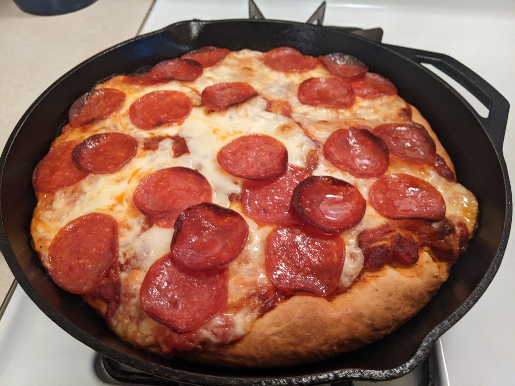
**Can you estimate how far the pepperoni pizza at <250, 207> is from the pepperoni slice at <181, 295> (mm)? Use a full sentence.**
The straight-line distance between the pepperoni slice at <181, 295> and the pepperoni pizza at <250, 207> is 65 millimetres.

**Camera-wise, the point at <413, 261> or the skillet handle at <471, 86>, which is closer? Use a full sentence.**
Of the point at <413, 261> and the skillet handle at <471, 86>, nearest the camera position is the point at <413, 261>.

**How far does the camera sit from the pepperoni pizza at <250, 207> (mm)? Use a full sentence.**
The camera sees the pepperoni pizza at <250, 207> at a depth of 263 millimetres.

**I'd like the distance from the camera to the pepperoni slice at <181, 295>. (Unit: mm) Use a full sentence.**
In camera coordinates, the pepperoni slice at <181, 295> has a depth of 235 millimetres.

